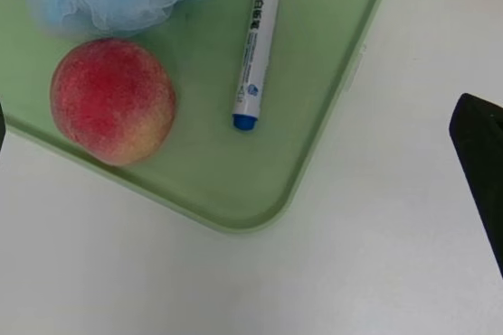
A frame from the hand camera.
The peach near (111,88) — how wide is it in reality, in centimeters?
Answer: It measures about 7.3 centimeters.
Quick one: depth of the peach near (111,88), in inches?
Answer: Maybe 12.5 inches.
